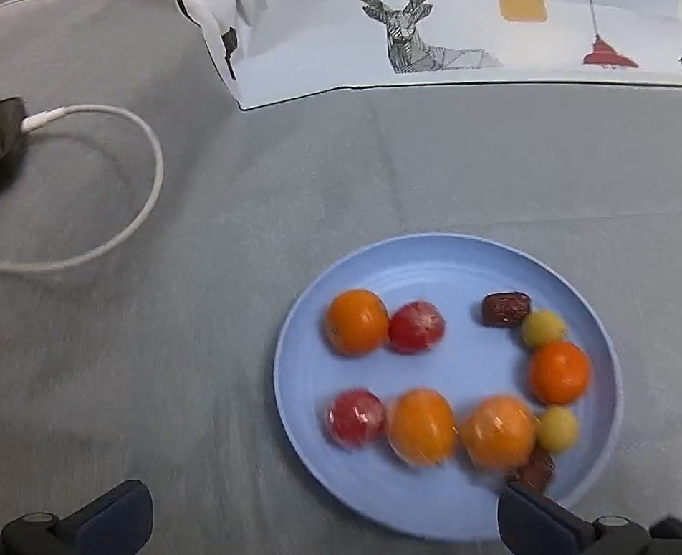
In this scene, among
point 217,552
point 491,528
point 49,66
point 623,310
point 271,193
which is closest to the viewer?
point 217,552

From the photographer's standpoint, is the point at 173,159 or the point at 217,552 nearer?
the point at 217,552

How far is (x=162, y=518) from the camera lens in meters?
0.19

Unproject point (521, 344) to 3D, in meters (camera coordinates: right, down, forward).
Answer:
(0.112, 0.039, 0.314)

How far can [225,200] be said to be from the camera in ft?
1.33

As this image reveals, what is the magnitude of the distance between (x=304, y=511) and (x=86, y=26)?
0.36m

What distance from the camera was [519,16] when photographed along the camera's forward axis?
58.1 cm

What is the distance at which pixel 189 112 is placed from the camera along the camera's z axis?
402 mm

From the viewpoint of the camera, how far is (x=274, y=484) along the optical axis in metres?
0.26

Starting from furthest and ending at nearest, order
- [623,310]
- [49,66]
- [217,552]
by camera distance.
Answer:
[623,310]
[49,66]
[217,552]

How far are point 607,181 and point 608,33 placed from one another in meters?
0.30

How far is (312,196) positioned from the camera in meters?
0.42

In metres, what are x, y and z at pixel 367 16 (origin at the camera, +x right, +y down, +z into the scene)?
(0.032, -0.311, 0.578)

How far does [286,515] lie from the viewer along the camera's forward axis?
25.4 centimetres

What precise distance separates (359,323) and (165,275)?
122mm

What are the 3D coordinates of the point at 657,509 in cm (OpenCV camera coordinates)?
(18.3, 12.5, 24.4)

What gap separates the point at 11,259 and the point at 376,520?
0.21m

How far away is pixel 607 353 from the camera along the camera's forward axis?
28.7 cm

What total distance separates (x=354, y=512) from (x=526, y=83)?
19.14 inches

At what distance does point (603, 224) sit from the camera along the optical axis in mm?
393

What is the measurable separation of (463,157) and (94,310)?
0.33m
